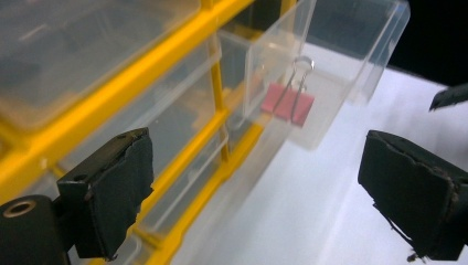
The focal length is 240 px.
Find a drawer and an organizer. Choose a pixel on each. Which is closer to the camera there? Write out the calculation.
Drawer: at (165, 214), depth: about 19.8 cm
Organizer: at (153, 112), depth: about 13.3 cm
Compare the depths: 13.3 < 19.8
Answer: organizer
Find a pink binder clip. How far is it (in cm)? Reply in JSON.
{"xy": [286, 102], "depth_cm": 17.9}
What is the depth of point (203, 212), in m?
0.289
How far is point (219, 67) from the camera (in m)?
0.183
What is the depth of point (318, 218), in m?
0.285
